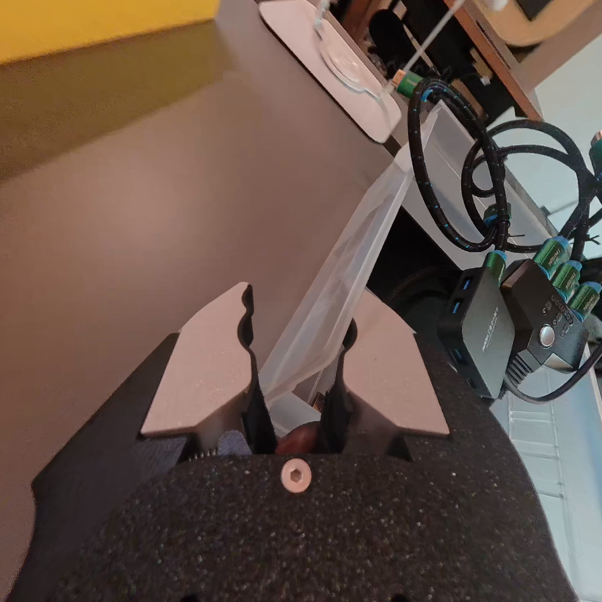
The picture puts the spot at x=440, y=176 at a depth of 25.9 centimeters.
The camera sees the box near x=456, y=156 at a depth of 24.5 centimeters.
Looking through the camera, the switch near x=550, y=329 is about 16.9 centimeters away.
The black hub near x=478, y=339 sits 14.1 centimeters from the camera.
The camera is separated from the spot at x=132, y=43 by 20.3 centimeters.
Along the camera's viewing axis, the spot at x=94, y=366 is 12.6 centimeters out.
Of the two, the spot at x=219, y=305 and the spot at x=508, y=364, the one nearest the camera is the spot at x=219, y=305.
